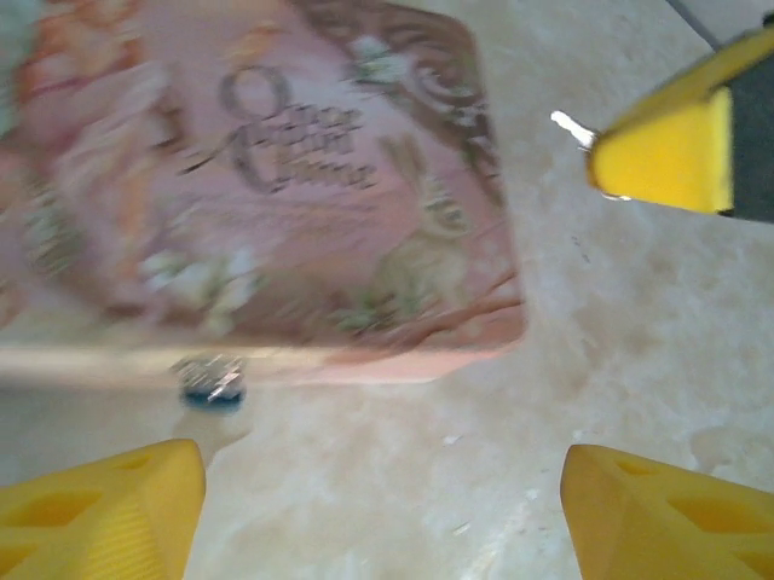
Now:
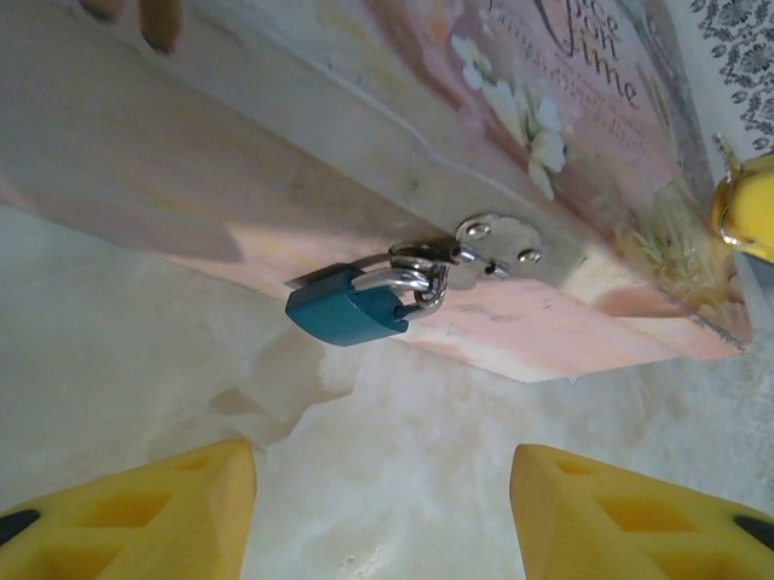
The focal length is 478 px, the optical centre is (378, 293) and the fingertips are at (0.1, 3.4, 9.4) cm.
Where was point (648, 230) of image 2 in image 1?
[357, 300]
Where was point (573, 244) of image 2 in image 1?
[247, 357]
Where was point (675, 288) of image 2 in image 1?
[387, 336]
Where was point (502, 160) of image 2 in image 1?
[172, 332]
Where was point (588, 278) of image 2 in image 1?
[292, 361]
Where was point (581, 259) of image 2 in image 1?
[265, 359]
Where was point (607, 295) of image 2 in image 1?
[326, 360]
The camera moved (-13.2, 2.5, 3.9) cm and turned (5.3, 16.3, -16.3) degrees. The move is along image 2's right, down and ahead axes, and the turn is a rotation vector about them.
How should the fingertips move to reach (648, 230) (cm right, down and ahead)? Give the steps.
Match in image 1: (357, 300)
Lens distortion: small
Corrected for the turn = (357, 300) rotated by (-5.3, -16.3, 16.3) degrees = (209, 319)
Shift in x = 209 - 648 = -439 px
Pixels from centre = 209 - 378 = -169 px
Depth = (focal length * move right - pixels from centre * move ahead) / shift = (478 * (-13.2) - (-169) * 3.9) / (-439) = (-6309.6 - (-659.1)) / (-439) = -5650.5 / (-439) = 12.9 cm
Right of the camera = (x - centre x) * depth / focal length = (648 - 378) * 12.9 / 478 = 7.3 cm
Down from the camera = (y - centre y) * depth / focal length = (230 - 293) * 12.9 / 478 = -1.7 cm
From the fingertips = (right, down, depth) - fingertips = (7.3, -1.7, 12.9) - (0.1, 3.4, 9.4) = (7.2, -5.1, 3.5) cm
Would the fingertips close on that exact spot? no
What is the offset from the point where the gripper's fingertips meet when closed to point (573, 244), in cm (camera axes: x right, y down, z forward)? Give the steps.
Match in image 1: (247, 357)
Lens distortion: small
Corrected for the turn = (247, 357) rotated by (-5.3, -16.3, 16.3) degrees = (60, 347)
Shift in x = 60 - 573 = -513 px
Pixels from centre = 60 - 378 = -318 px
Depth = (focal length * move right - pixels from centre * move ahead) / shift = (478 * (-13.2) - (-318) * 3.9) / (-513) = (-6309.6 - (-1240.2)) / (-513) = -5069.4 / (-513) = 9.9 cm
Right of the camera = (x - centre x) * depth / focal length = (573 - 378) * 9.9 / 478 = 4.0 cm
Down from the camera = (y - centre y) * depth / focal length = (244 - 293) * 9.9 / 478 = -1.0 cm
From the fingertips = (right, down, depth) - fingertips = (4.0, -1.0, 9.9) - (0.1, 3.4, 9.4) = (3.9, -4.4, 0.5) cm
Would the fingertips close on that exact spot? no
